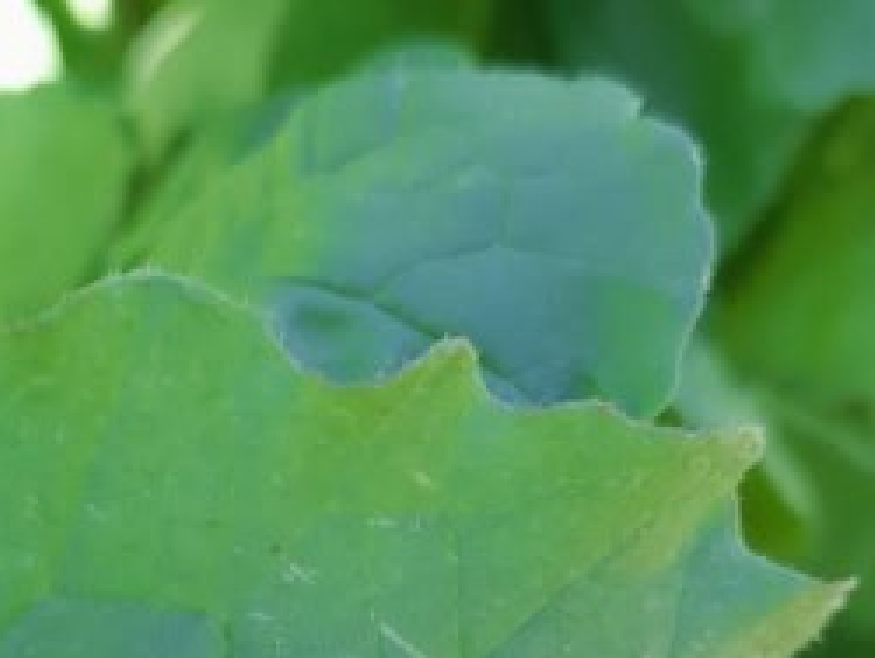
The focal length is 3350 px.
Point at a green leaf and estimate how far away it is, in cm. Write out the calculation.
Position in the image: (463, 229)
Endpoints: (162, 222), (708, 257)
Size in the image = sqrt((708 - 162)^2 + (257 - 222)^2) = 547 px
True size ≈ 2.4 cm
Distance = focal length * true size / size in the image = 3350 * 2.4 / 547 = 14.7 cm
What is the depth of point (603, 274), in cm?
14.7
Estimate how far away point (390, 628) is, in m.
0.132
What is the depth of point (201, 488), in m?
0.129
